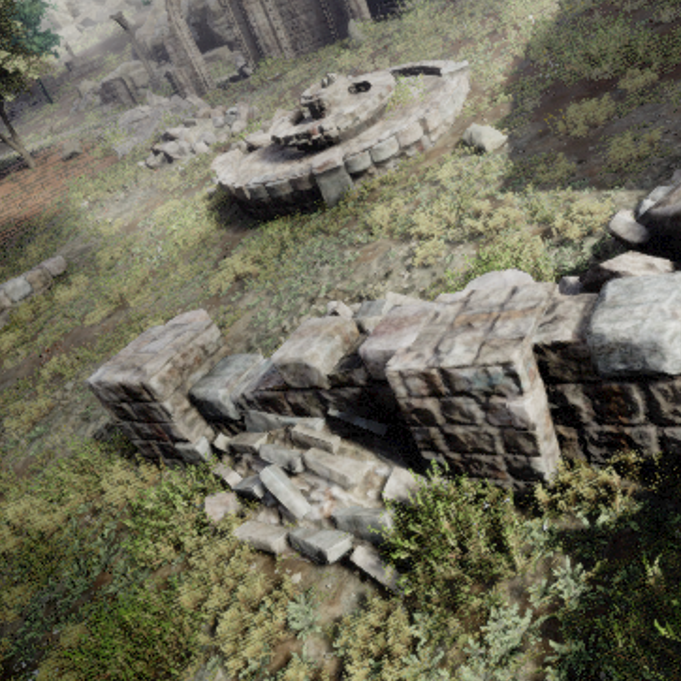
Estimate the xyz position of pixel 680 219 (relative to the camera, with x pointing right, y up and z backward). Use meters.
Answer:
(3.48, 1.23, -5.94)

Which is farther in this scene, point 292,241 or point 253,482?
point 292,241

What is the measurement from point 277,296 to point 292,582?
5883 mm

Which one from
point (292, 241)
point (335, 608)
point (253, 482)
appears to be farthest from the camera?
point (292, 241)

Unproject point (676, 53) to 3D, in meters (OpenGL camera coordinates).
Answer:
(5.76, 4.84, -10.24)

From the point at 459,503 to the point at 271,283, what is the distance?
7096mm

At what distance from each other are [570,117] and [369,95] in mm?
4832

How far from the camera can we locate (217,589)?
6.28 metres

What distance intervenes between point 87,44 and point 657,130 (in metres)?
77.8

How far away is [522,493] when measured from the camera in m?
5.45

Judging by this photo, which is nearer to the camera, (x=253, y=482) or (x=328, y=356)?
(x=328, y=356)

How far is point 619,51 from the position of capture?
11.7 metres

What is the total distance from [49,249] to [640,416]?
19006mm

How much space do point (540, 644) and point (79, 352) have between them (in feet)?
35.9

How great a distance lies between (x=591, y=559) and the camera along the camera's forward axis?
15.3 ft

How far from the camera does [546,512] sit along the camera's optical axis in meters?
5.06

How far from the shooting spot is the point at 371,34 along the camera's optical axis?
73.7ft

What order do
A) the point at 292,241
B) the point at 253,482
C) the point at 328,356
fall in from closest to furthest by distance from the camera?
the point at 328,356 < the point at 253,482 < the point at 292,241

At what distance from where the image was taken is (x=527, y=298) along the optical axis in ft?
17.8

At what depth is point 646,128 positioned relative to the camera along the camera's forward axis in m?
9.23

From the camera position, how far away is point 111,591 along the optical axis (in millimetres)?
7309

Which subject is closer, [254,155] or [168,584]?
[168,584]

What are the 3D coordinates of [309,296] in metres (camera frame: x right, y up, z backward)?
(-0.46, 0.69, -10.53)
